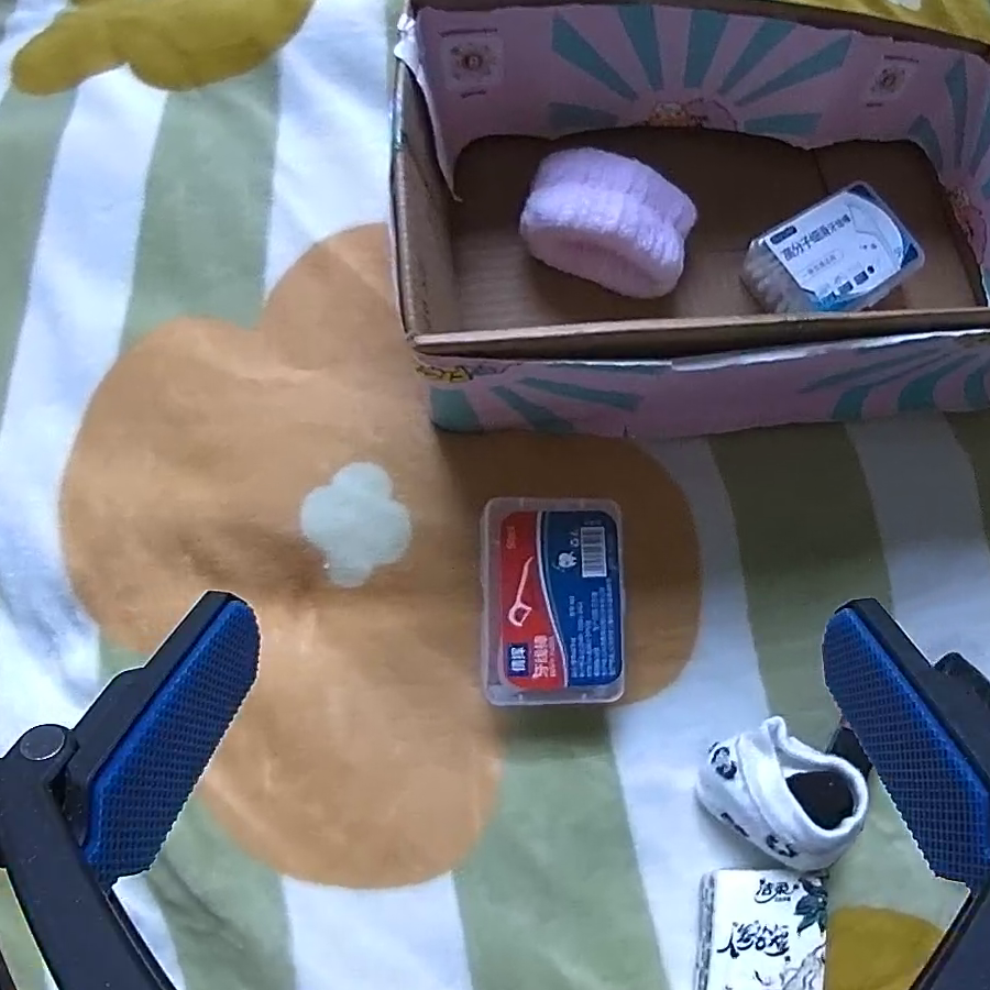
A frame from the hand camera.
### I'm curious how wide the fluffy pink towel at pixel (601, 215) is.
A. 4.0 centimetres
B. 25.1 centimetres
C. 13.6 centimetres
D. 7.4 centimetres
D. 7.4 centimetres

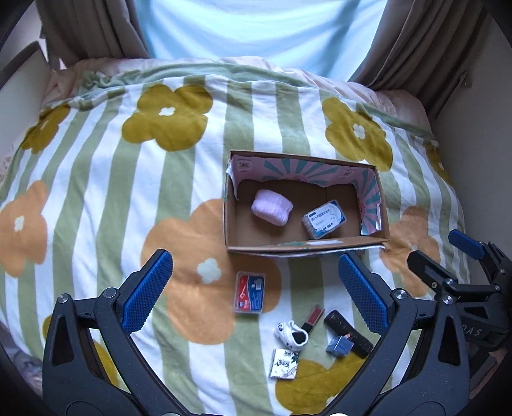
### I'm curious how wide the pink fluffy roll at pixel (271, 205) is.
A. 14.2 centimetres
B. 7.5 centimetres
B. 7.5 centimetres

